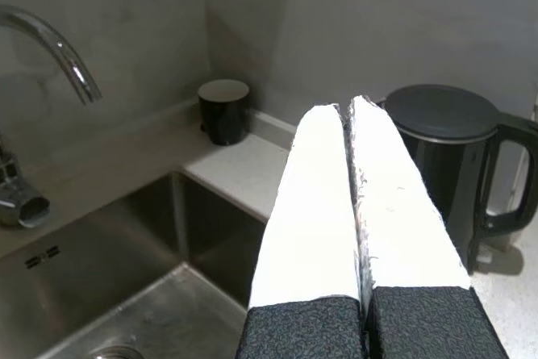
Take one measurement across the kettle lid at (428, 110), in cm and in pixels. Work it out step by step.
Real span ≈ 12.6 cm
Edges: (384, 102), (497, 123)
Span in pixels = √((497 - 384)² + (123 - 102)²) = 115 px
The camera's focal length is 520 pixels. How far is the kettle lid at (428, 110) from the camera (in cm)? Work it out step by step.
Depth = focal length × real span / span in pixels = 520 × 12.6 / 115 = 57.0 cm
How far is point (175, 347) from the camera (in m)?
0.842
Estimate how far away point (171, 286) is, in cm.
94.5
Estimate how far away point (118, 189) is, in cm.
83.4
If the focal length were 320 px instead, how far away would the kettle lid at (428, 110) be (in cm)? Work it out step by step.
Depth = focal length × real span / span in pixels = 320 × 12.6 / 115 = 35.1 cm
